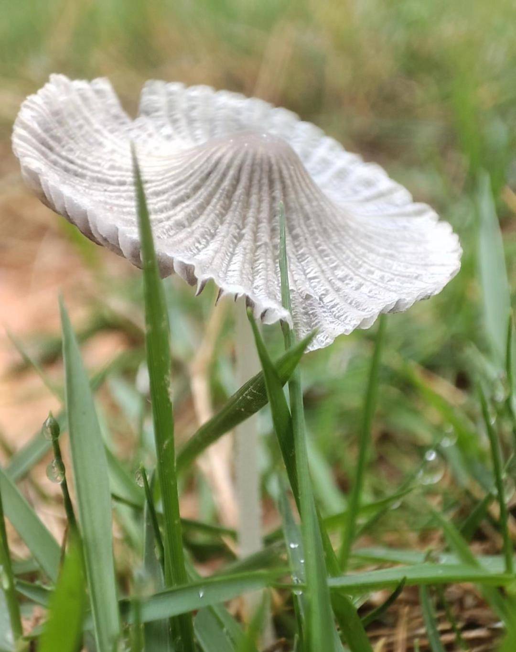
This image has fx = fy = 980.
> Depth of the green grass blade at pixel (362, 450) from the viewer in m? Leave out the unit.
0.07
